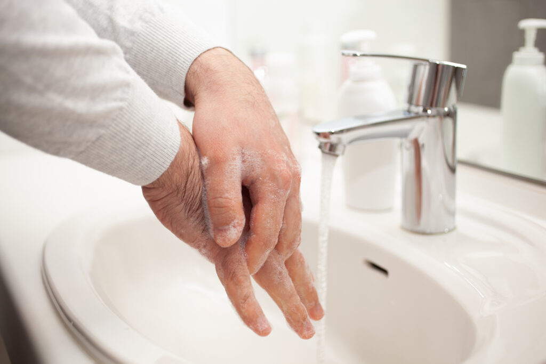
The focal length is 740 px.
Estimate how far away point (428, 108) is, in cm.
67.4
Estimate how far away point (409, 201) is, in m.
0.71
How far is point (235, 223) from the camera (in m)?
0.58
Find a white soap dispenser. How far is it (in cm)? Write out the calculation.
Location: (368, 154)
Edges: (362, 30), (373, 208)
Span in the image = sqrt((373 - 362)^2 + (208 - 30)^2) = 178 px
Actual span ≈ 18.5 cm
Depth = focal length * actual span / span in the image = 740 * 18.5 / 178 = 76.9 cm
